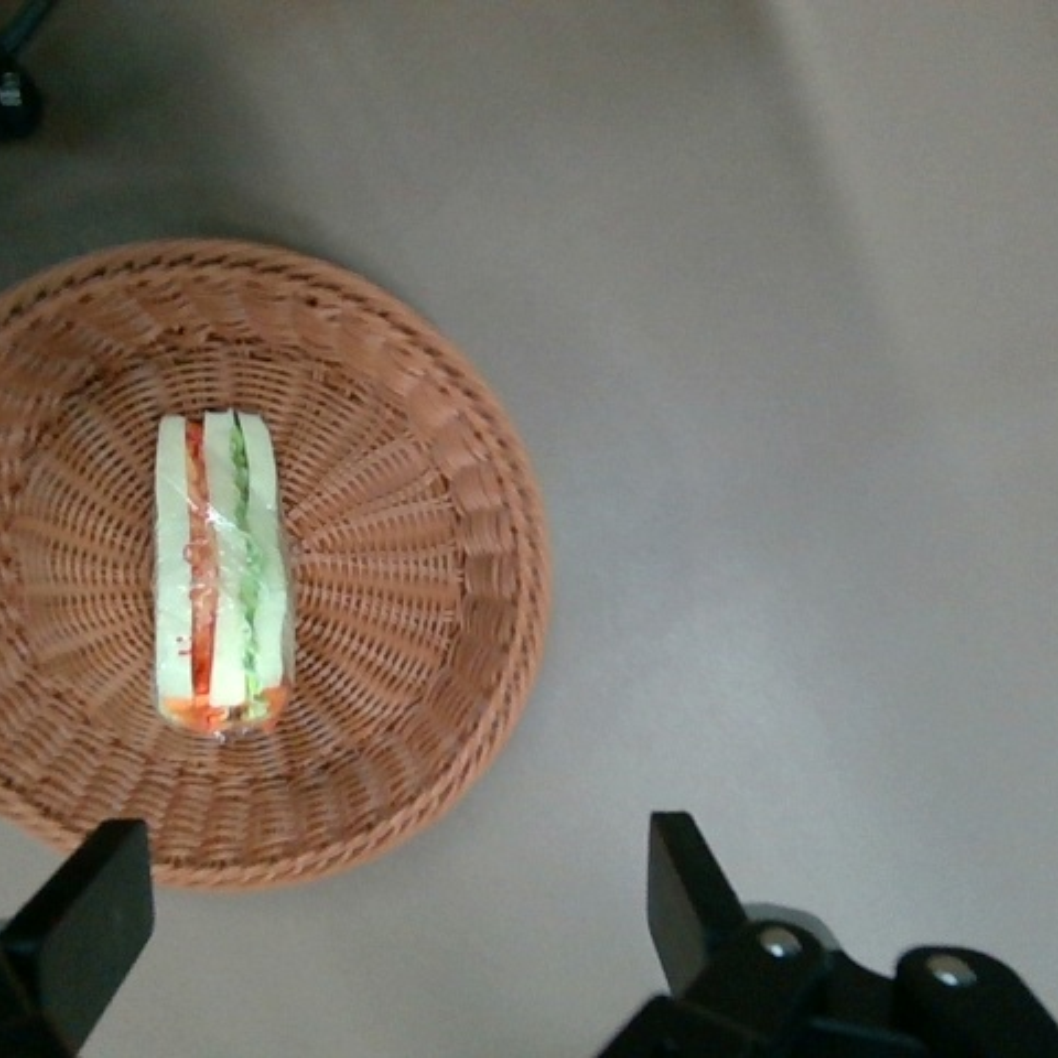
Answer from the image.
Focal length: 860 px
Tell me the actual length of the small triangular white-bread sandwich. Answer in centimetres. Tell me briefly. Best guess, 14.3 cm.
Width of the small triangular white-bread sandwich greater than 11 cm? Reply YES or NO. NO.
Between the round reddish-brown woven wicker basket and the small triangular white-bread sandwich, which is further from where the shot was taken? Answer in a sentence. The more distant is the round reddish-brown woven wicker basket.
